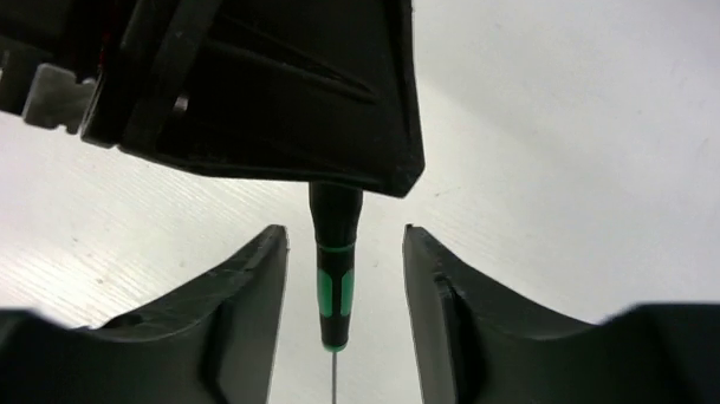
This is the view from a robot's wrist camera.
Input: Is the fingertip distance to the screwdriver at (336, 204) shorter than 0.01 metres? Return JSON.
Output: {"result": false}
